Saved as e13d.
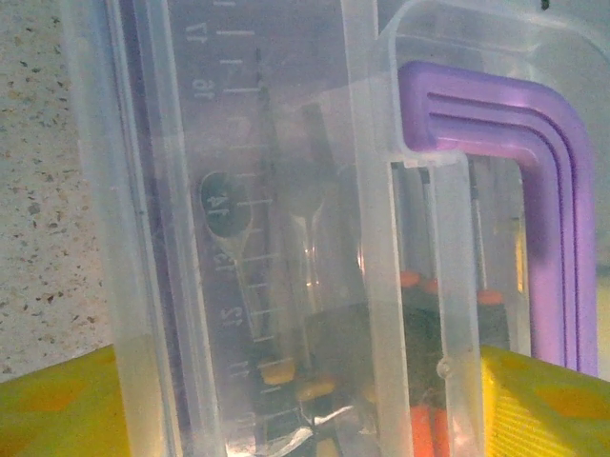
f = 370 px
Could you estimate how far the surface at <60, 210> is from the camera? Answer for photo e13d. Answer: Depth: 16.0 cm.
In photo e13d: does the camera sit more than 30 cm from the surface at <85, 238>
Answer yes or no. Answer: no
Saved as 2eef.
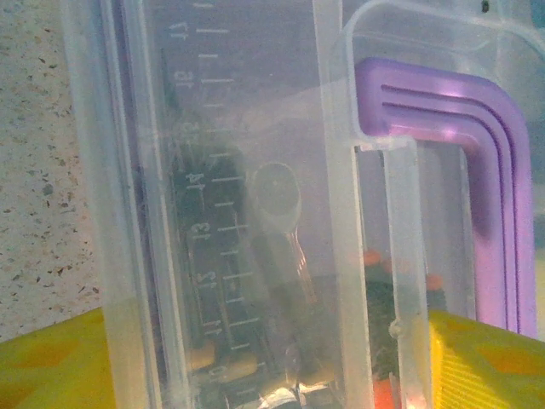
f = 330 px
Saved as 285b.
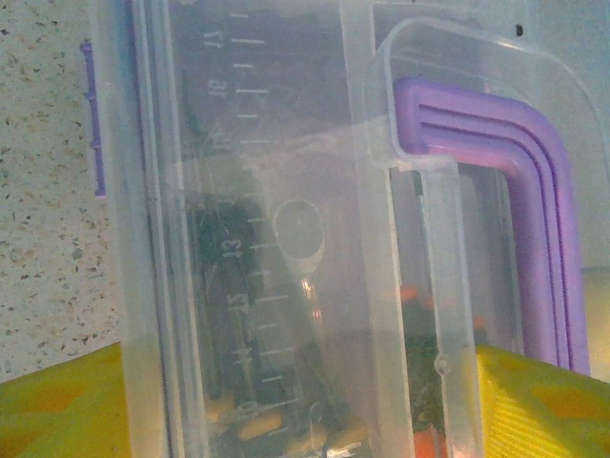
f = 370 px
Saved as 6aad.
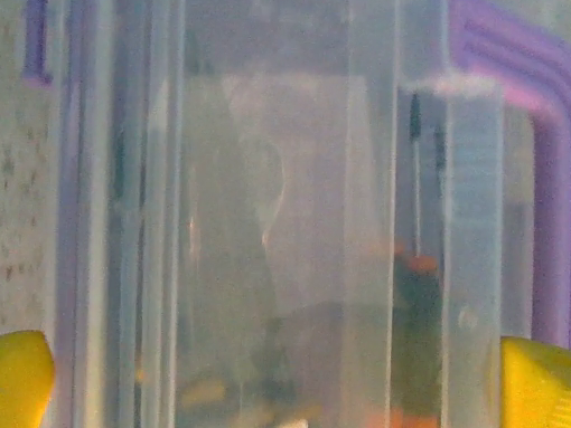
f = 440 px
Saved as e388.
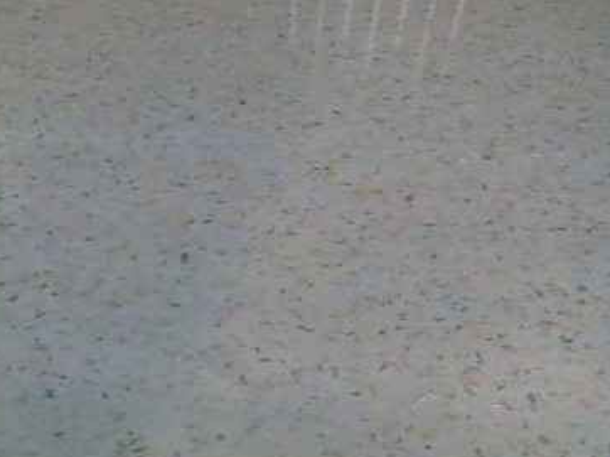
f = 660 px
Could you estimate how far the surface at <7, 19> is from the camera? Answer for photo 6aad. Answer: The camera is 15.4 cm from the surface at <7, 19>.
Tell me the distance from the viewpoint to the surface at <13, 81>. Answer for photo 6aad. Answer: Roughly 15.5 cm.
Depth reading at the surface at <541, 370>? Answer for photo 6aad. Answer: Close to 7.9 cm.
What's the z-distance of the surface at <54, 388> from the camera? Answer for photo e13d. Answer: The camera is 7.0 cm from the surface at <54, 388>.
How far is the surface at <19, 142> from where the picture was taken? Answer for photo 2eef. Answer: I'd estimate 14.8 cm.
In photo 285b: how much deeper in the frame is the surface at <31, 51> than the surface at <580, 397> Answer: It's 9.5 cm farther away.
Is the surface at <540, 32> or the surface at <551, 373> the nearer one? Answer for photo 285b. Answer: The nearer one is the surface at <551, 373>.
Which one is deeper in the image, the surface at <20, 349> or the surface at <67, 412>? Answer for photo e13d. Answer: Farther: the surface at <20, 349>
